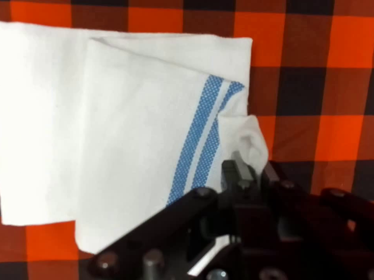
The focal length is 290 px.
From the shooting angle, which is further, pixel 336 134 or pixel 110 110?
pixel 336 134

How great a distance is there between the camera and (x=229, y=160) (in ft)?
0.543

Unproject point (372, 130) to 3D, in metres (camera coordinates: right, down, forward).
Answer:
(0.163, -0.008, 0.248)

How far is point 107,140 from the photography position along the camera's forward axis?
219 mm

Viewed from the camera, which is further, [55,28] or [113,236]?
[113,236]

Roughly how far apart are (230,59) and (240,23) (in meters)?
0.030

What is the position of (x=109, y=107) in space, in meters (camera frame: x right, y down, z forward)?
(-0.057, -0.024, 0.214)

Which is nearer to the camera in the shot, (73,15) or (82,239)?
(73,15)

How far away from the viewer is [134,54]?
0.206 metres

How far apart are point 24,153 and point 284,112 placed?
20.7 centimetres

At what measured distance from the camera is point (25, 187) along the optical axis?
0.223m

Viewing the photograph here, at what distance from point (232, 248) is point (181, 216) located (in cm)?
2.2

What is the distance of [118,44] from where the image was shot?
20.7 centimetres

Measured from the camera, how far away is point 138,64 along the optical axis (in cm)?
20.7

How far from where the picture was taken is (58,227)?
0.240 m

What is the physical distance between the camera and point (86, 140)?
21.8cm

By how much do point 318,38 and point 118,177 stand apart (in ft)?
0.639
